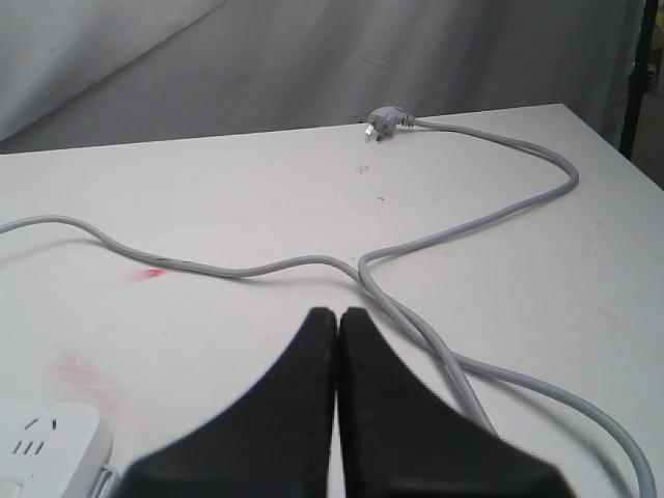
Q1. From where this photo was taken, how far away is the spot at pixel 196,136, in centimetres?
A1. approx. 96.6 centimetres

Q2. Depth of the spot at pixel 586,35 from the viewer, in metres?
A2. approx. 0.919 metres

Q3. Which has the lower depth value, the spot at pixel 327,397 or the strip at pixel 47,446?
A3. the spot at pixel 327,397

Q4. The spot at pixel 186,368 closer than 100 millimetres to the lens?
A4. no

